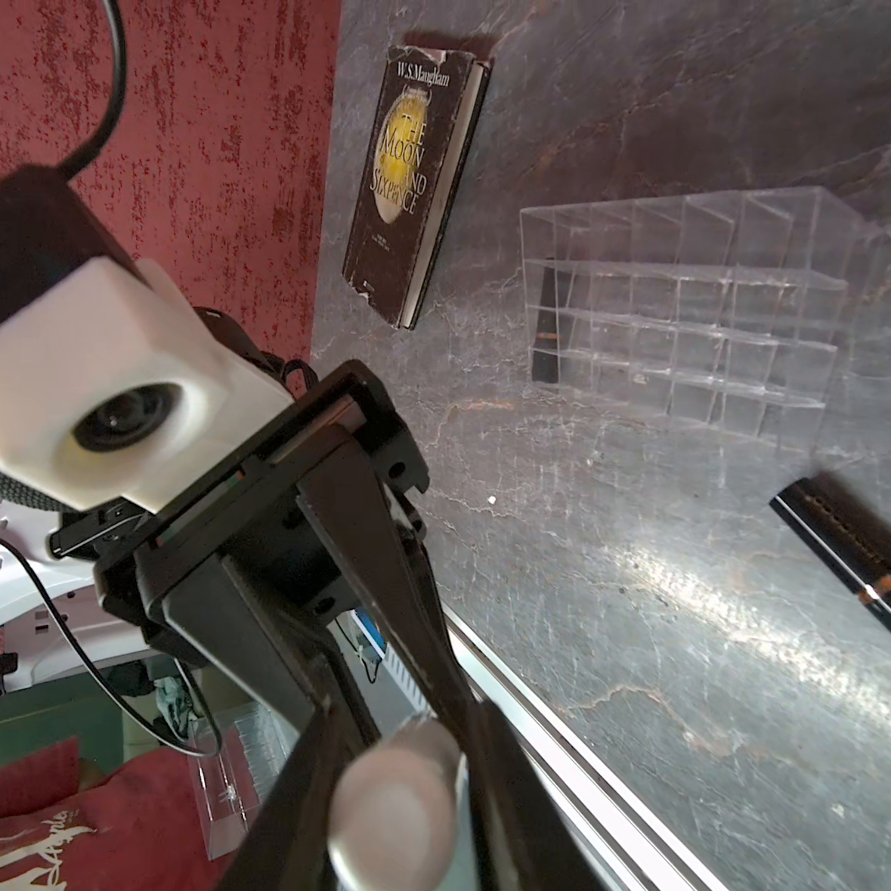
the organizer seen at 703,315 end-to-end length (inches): 8.1
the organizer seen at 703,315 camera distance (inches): 10.9
